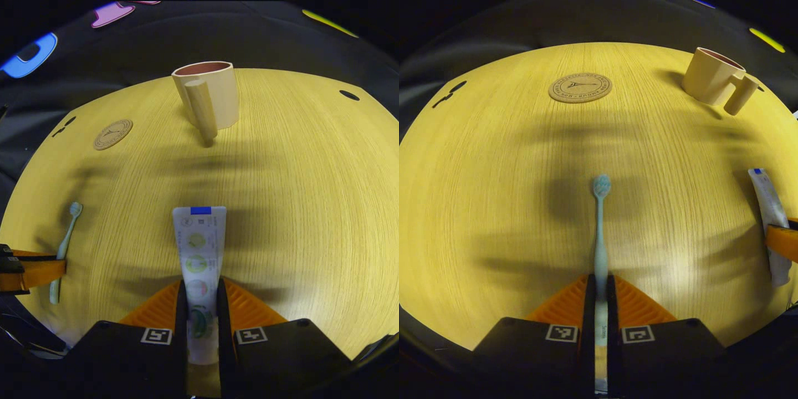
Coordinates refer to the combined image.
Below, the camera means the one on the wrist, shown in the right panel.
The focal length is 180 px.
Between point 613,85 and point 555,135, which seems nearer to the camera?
point 555,135

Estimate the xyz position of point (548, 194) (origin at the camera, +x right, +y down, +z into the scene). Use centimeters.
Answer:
(-4.6, -0.5, 15.7)

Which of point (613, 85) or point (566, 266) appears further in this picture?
point (613, 85)

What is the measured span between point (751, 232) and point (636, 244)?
138mm

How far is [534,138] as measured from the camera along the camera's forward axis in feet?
0.576

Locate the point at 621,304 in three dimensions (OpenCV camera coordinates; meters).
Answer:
(0.015, 0.076, 0.094)

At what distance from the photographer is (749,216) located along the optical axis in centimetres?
14.5

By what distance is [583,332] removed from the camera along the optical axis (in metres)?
0.065

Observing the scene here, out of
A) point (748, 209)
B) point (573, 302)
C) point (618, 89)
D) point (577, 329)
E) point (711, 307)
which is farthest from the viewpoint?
point (618, 89)

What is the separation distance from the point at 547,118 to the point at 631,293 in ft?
0.706

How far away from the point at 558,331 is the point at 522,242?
102 mm

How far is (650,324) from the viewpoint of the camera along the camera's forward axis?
70 mm

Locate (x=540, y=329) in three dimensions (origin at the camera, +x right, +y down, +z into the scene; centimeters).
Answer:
(-2.8, 7.0, 6.0)

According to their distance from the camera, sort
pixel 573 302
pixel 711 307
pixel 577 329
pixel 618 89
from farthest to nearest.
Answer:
pixel 618 89 → pixel 711 307 → pixel 573 302 → pixel 577 329

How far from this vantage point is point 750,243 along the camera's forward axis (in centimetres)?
13.6

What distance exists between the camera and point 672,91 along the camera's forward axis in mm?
198

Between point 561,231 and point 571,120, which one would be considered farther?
point 571,120

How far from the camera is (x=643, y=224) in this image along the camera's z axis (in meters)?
0.148

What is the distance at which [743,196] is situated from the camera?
151mm

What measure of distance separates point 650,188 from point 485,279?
191 millimetres

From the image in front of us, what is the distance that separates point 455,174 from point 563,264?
7.04 inches

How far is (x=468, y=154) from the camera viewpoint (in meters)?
0.172
